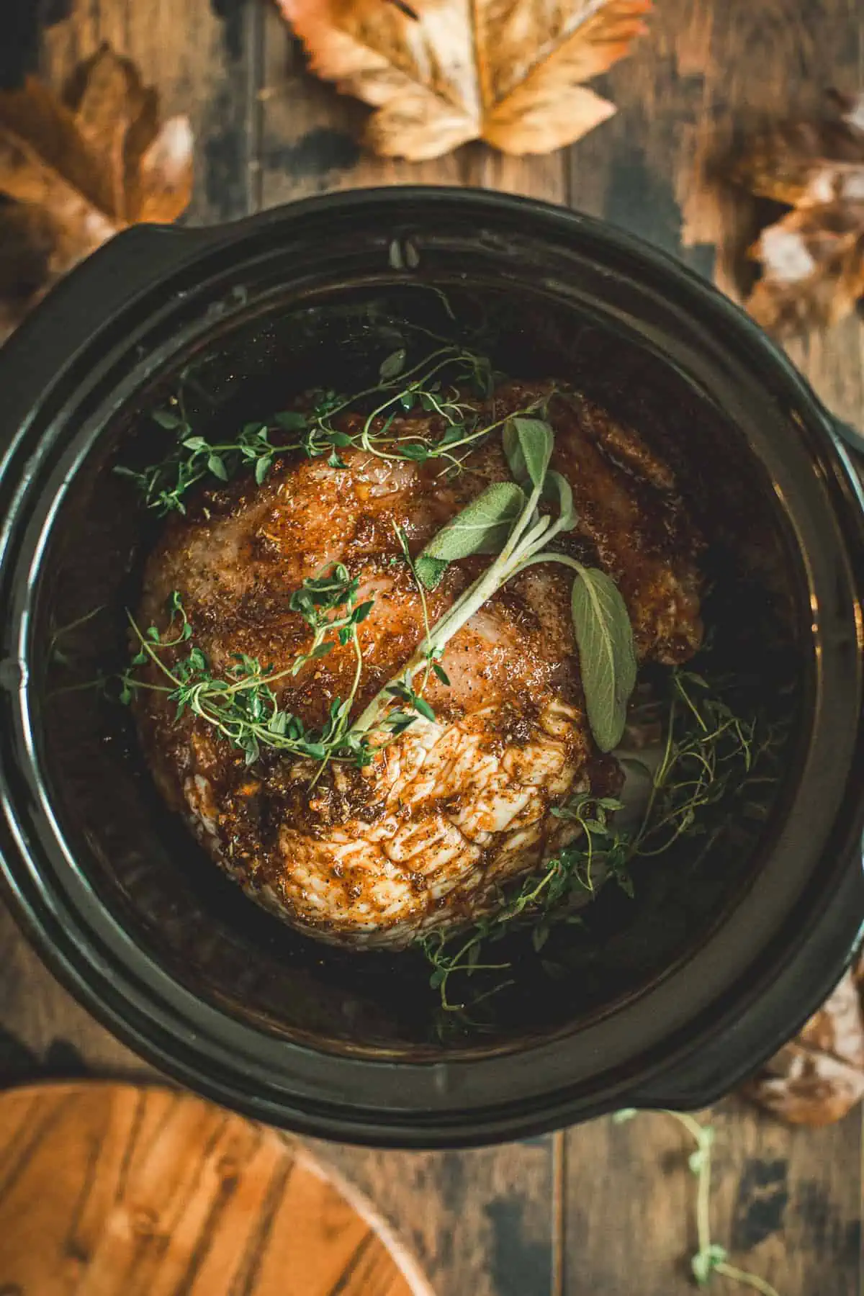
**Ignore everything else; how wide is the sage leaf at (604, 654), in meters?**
0.017 m

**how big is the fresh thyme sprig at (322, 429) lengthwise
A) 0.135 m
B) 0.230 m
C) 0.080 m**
A

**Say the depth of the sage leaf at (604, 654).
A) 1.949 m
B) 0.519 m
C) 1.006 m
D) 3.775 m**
B

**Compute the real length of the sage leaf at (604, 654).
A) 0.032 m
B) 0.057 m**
B

